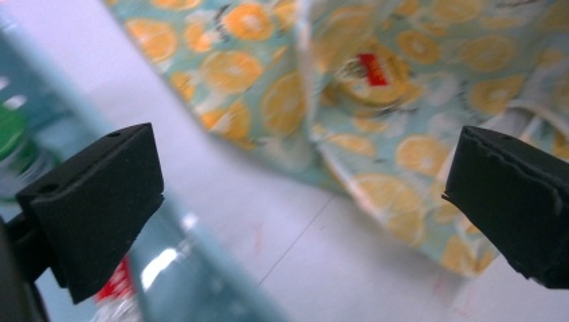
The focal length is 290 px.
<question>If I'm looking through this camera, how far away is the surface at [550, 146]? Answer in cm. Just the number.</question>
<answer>26.8</answer>
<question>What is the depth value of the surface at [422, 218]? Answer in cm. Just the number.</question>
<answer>17.1</answer>
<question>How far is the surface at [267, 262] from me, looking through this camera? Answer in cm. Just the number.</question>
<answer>18.3</answer>
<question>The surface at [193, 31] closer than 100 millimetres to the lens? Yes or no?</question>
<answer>No</answer>
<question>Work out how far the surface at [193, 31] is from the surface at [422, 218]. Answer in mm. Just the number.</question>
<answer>230</answer>
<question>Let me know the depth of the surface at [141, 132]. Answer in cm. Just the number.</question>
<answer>7.7</answer>
